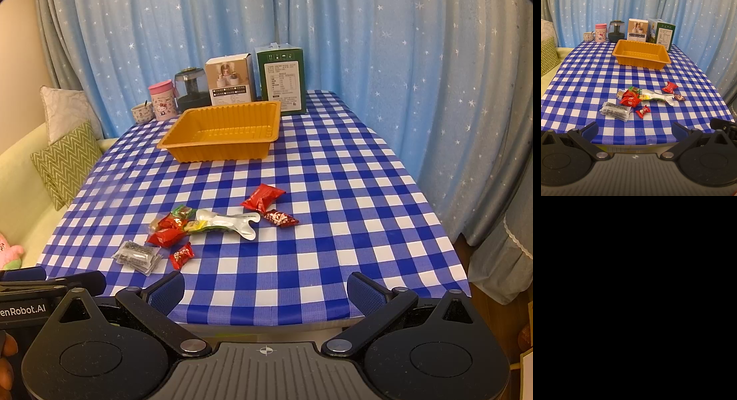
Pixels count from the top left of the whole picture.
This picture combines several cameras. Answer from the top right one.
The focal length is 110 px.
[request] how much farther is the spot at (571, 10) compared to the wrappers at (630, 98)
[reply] 43.4 cm
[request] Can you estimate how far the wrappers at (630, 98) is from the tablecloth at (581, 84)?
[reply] 20.9 cm
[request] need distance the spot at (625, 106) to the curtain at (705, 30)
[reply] 101.8 cm
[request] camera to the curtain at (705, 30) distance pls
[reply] 76.3 cm
